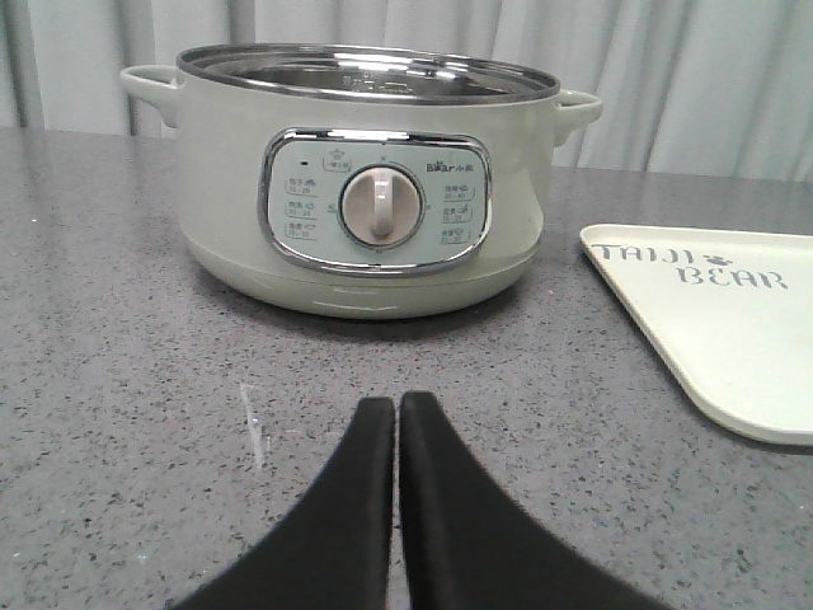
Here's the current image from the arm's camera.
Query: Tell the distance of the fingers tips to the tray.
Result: roughly 38.6 centimeters
